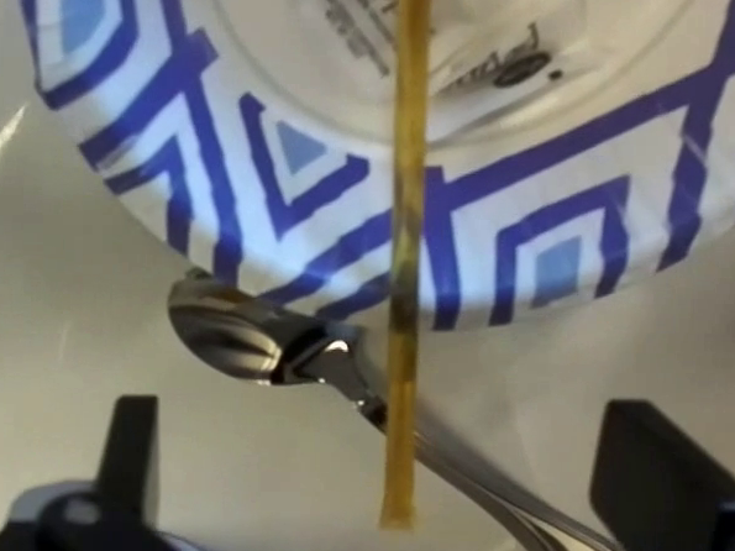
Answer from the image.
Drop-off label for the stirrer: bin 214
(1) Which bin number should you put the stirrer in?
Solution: Bin 214
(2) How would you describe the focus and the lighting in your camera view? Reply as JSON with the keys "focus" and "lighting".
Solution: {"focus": "somewhat soft", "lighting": "indoor, with some glare"}
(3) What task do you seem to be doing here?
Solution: Possibly picking up or sorting tableware
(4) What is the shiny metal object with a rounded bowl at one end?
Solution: It is a metal spoon.
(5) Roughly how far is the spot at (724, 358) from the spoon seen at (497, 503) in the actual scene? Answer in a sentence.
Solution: The actual distance between the spot at (724, 358) and the spoon seen at (497, 503) is close to 2.7 inches.
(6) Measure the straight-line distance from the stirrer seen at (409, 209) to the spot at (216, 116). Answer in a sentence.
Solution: A straight line from the stirrer seen at (409, 209) to the spot at (216, 116) would be 1.6 inches long.
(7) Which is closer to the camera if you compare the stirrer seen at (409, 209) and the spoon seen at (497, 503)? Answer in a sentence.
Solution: The stirrer seen at (409, 209) and the spoon seen at (497, 503) differ in depth, and the closer of them is the stirrer.
